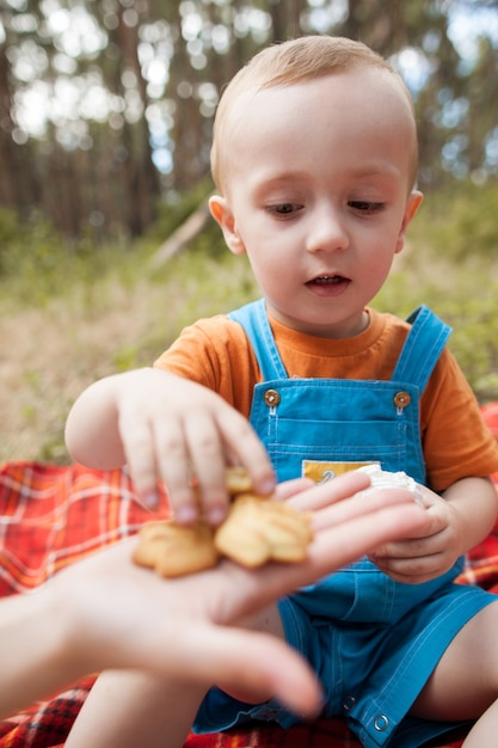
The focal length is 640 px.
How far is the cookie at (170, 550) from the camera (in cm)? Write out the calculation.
Endpoints: (132, 555), (219, 556)
Actual span ≈ 3.4 cm
Span in the image = √((219 − 132)² + (556 − 555)²) = 87 px
Distance from the camera = focal length × actual span / span in the image = 640 × 3.4 / 87 = 25.0 cm
